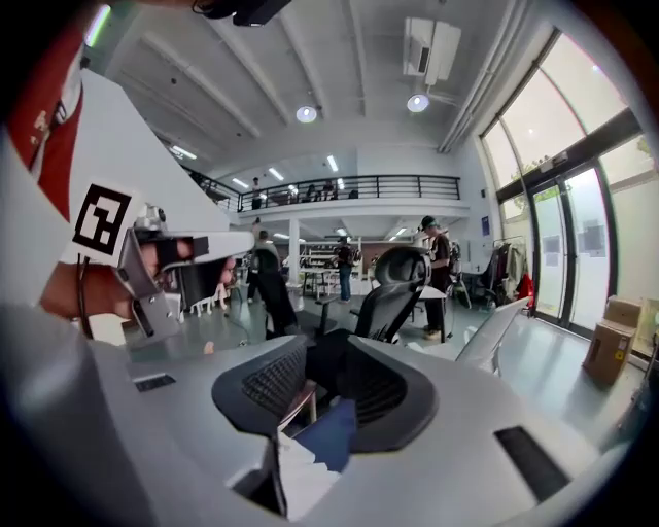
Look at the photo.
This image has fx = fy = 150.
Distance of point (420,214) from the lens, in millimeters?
3985 mm.
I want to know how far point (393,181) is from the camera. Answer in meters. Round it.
4.33 m.
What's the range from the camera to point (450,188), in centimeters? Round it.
382 cm.
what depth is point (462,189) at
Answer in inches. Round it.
140 in.
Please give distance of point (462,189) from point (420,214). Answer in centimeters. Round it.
166 cm.
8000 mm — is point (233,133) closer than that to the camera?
Yes.
